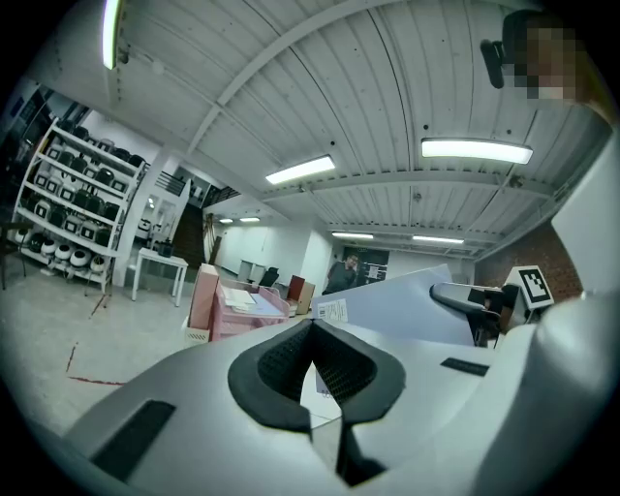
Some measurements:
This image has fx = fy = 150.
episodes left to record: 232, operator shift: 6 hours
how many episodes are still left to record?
there are 232 episodes left to record.
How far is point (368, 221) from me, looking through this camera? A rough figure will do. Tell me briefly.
That's 3.8 meters.
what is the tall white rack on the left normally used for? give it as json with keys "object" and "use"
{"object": "shelving rack", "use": "storing and organizing items"}
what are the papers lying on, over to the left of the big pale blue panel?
on top of the pink bin
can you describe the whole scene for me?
it's a fisheye view of a big indoor workspace with a white ribbed ceiling and long bright lights. a gripper with black fingers fills the bottom, with a pink container and a pale blue panel just beyond it. there's a loaded white rack on the left and a person in dark clothes further back.
